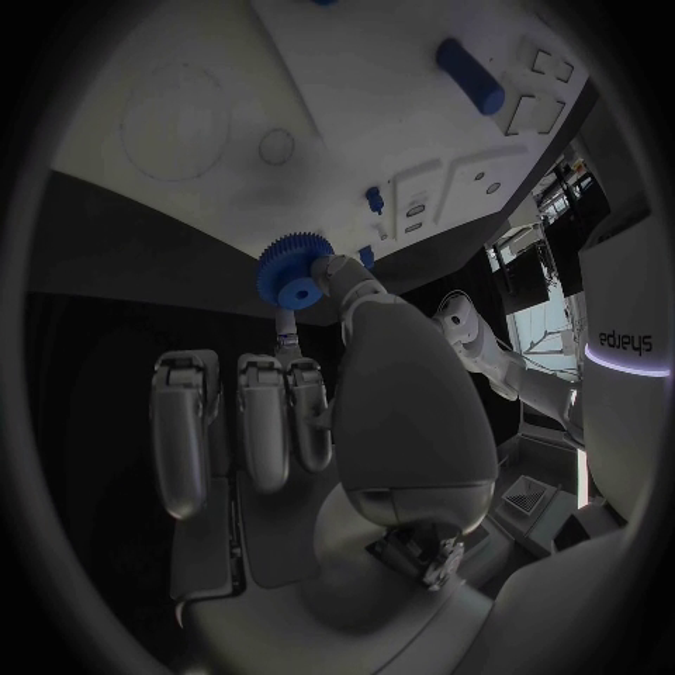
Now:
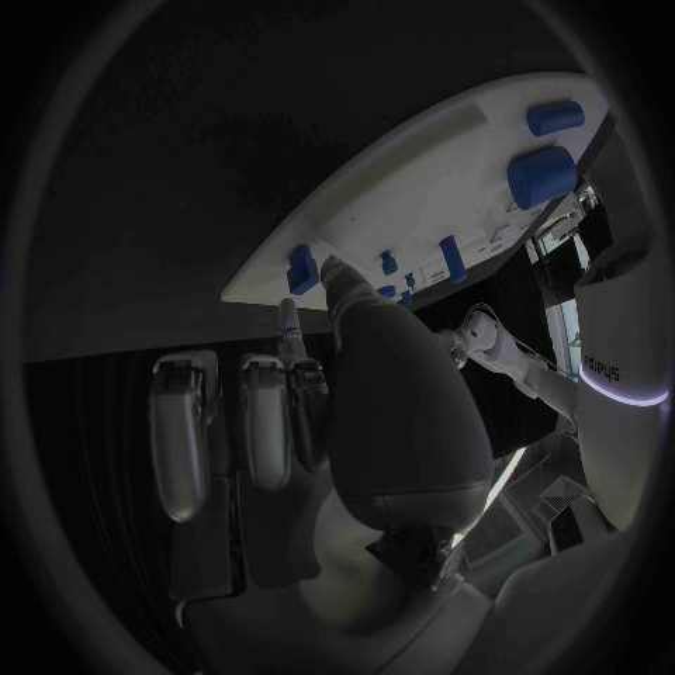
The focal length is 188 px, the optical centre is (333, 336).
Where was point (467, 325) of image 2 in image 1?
[444, 312]
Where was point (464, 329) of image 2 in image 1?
[442, 317]
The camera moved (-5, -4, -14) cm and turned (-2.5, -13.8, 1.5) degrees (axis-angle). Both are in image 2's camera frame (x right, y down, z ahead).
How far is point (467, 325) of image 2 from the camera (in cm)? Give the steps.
In image 1: (444, 312)
Lens distortion: too large to triangulate
Depth ≈ 40.6 cm
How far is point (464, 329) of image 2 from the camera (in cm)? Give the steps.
In image 1: (442, 317)
Lens distortion: too large to triangulate
Depth ≈ 41.6 cm
